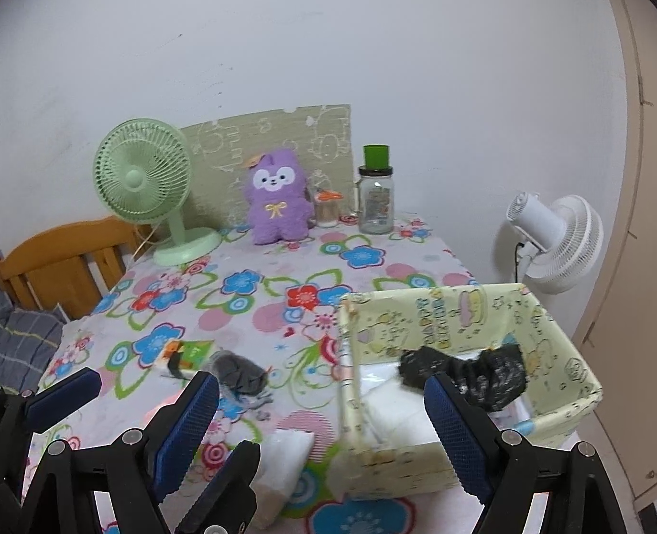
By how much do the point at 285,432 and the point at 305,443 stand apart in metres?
0.021

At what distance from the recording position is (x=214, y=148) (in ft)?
2.094

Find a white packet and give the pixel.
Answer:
(288, 452)

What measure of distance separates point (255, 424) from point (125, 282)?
1.572 feet

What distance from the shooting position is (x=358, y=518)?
16.2 centimetres

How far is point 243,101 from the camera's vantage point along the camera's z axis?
1.941ft

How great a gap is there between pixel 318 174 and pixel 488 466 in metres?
0.698

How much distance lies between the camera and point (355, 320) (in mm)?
260

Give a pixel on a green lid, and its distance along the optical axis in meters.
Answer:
(377, 158), 0.551 meters

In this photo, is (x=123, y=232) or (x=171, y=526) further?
(x=123, y=232)

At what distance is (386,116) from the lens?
2.073 feet

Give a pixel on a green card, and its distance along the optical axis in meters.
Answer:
(187, 354), 0.297 meters

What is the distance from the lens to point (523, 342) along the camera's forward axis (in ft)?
0.779

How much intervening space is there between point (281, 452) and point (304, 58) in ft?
2.372

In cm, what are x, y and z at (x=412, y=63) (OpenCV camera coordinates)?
(20.1, -49.4, 56.4)

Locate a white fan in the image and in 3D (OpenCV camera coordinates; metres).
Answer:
(558, 233), at (0.578, -0.103, 0.575)

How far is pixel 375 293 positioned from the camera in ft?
0.839

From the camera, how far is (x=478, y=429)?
0.069m

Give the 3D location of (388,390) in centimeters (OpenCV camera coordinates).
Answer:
(5.2, 10.4, 23.1)

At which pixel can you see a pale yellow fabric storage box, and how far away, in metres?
(558, 352), 0.185 metres

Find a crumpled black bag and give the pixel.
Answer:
[491, 376]

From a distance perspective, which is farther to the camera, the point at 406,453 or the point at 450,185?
the point at 450,185

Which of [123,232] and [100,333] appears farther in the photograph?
[123,232]
